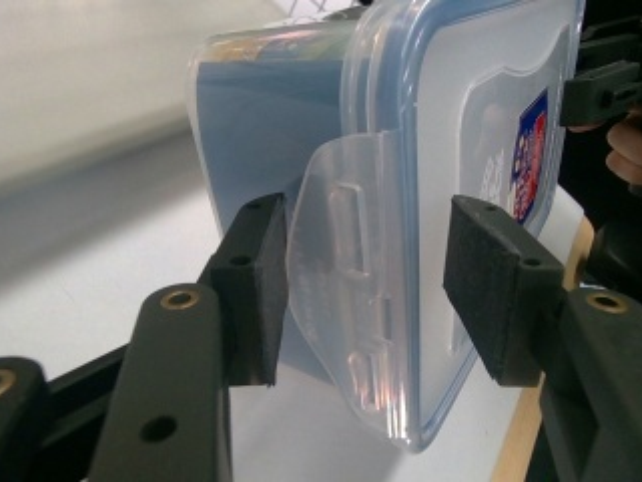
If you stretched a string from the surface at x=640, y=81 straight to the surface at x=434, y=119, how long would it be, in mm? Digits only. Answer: 159
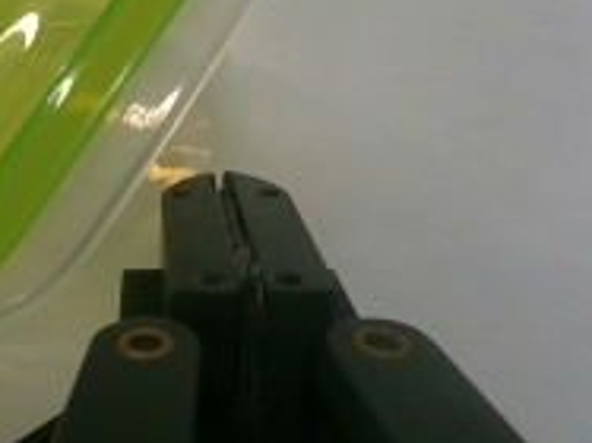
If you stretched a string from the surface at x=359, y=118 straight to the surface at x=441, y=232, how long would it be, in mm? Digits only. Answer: 27
